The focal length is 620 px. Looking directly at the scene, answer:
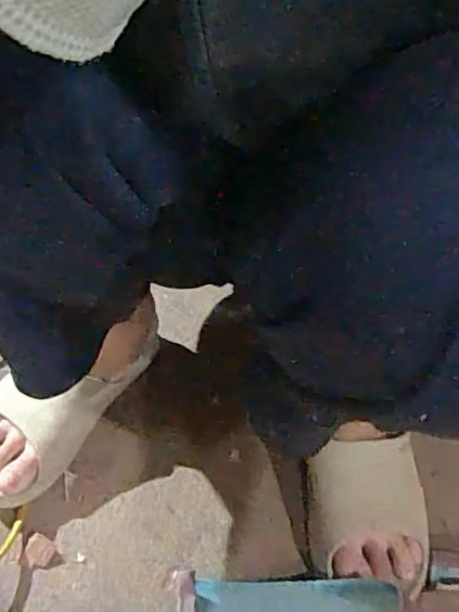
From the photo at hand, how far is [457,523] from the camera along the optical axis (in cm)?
54.9

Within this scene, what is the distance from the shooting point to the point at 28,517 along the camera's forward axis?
497mm

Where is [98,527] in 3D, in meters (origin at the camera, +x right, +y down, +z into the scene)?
(-0.111, 0.188, 0.506)

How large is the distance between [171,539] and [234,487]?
2.83 inches

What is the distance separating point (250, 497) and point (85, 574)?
153 millimetres

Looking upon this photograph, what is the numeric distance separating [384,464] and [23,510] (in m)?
0.302

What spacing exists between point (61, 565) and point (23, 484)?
0.236 ft

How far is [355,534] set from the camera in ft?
1.635

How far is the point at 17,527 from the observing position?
48.9 centimetres

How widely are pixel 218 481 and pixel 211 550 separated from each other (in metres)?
0.062

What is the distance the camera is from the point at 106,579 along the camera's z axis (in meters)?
0.479

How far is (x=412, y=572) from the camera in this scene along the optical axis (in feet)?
1.620

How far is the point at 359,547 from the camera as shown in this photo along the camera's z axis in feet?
1.622

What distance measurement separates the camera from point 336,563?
1.602 feet

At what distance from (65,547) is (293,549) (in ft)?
0.616

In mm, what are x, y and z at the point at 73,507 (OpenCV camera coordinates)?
(-135, 173, 512)

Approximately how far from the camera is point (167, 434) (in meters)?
0.567

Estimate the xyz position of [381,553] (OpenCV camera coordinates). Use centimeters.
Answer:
(11.7, 19.6, 49.8)
